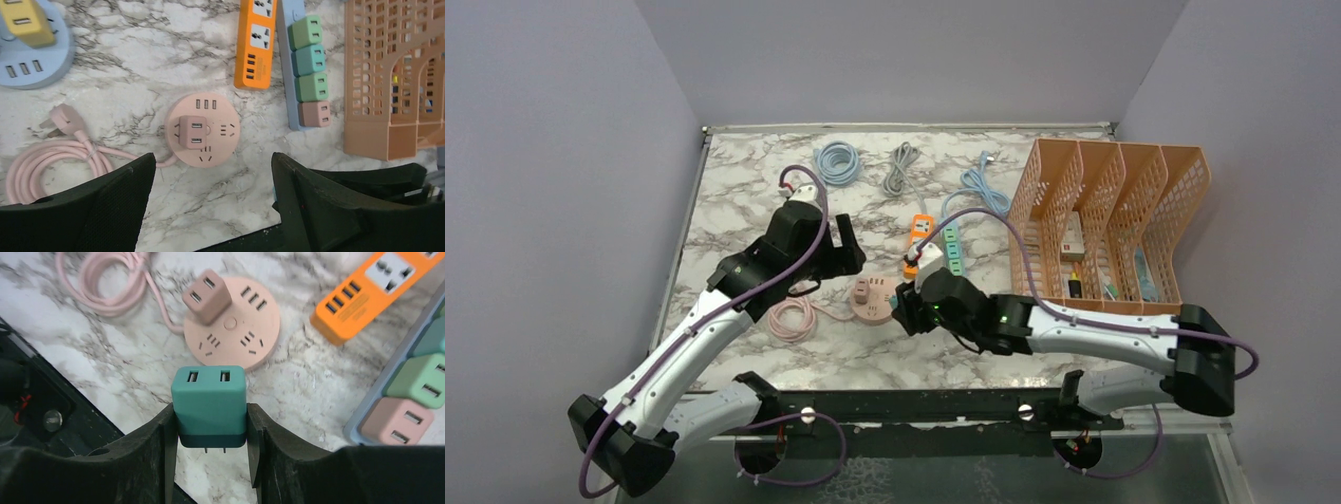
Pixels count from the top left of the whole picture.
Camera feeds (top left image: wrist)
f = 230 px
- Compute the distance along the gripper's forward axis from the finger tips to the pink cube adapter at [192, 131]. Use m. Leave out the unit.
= 0.089
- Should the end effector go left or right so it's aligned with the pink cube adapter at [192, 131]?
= left
